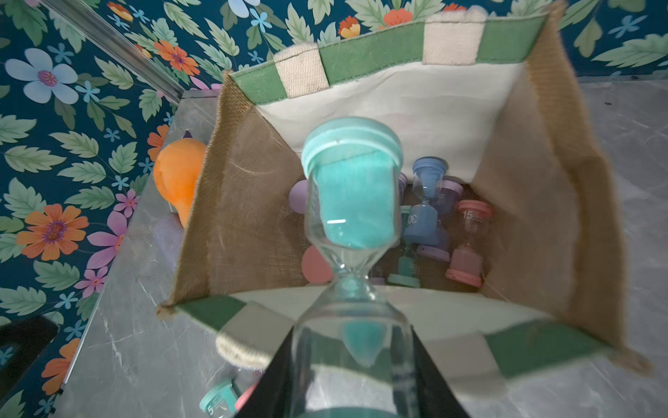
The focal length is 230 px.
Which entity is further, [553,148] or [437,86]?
[437,86]

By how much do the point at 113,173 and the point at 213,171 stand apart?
1.876 ft

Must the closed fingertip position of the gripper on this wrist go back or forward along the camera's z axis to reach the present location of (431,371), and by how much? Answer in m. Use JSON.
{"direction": "back", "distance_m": 0.032}

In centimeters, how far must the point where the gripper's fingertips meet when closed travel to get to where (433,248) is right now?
23.0

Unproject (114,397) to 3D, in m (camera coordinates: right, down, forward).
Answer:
(-0.400, 0.317, 0.414)

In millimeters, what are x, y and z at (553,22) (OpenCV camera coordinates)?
(126, -101, 138)

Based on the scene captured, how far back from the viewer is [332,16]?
1.148 ft

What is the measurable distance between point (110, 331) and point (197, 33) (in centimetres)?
56.7

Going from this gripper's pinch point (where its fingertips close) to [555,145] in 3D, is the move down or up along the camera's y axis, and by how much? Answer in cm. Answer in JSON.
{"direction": "up", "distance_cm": 8.5}

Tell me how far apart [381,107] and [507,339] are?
0.193 m

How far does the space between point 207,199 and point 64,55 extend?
593mm

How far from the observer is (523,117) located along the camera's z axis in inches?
6.89

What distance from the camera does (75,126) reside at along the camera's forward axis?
1.590ft

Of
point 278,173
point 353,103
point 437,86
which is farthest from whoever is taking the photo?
point 278,173

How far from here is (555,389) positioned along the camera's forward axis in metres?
0.264

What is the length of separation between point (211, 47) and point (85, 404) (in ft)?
2.190

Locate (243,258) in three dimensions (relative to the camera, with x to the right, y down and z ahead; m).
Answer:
(-0.089, 0.046, 0.215)

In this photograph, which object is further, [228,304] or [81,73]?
[81,73]

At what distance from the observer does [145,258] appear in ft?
1.594

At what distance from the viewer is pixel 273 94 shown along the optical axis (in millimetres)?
203

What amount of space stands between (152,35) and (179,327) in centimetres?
54.3

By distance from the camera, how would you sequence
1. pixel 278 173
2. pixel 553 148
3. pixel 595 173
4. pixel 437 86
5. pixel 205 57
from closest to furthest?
1. pixel 595 173
2. pixel 553 148
3. pixel 437 86
4. pixel 278 173
5. pixel 205 57

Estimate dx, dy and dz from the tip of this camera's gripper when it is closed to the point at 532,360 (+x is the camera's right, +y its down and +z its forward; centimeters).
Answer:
(8.1, 1.4, 1.0)

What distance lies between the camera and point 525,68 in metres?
0.164

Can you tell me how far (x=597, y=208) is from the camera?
115 mm

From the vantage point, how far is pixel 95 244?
532mm

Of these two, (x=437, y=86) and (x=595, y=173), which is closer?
(x=595, y=173)
